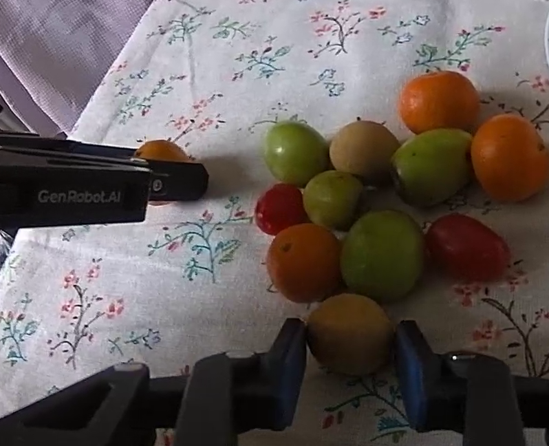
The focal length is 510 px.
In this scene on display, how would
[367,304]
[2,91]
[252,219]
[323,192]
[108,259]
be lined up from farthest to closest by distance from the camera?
[2,91]
[108,259]
[252,219]
[323,192]
[367,304]

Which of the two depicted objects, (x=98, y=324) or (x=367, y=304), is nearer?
(x=367, y=304)

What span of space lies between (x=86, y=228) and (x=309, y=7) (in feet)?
0.658

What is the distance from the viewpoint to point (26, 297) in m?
0.271

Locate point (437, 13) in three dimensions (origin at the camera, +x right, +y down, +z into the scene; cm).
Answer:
(8.9, -11.9, 26.2)

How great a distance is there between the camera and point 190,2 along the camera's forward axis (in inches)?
15.71

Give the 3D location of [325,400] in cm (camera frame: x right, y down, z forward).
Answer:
(1.7, 6.1, 17.0)

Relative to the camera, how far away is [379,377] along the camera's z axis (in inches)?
6.57

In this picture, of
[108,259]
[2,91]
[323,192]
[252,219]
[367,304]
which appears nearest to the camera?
[367,304]

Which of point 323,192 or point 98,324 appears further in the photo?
point 98,324

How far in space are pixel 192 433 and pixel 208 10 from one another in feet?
1.203

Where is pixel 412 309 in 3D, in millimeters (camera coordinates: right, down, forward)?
(48, 31, 175)

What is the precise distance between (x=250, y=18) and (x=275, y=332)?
23.8cm

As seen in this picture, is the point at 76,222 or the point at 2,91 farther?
the point at 2,91

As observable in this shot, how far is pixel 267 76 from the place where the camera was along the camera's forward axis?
293mm

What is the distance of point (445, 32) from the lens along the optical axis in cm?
25.1

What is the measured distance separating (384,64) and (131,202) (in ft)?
0.499

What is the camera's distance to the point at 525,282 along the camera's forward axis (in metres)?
0.162

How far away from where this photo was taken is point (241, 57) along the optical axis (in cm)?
31.7

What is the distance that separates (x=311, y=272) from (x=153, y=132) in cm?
17.3

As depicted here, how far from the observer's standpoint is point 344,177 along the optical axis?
197mm

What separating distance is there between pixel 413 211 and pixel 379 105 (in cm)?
6.7

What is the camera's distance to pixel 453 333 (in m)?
0.164
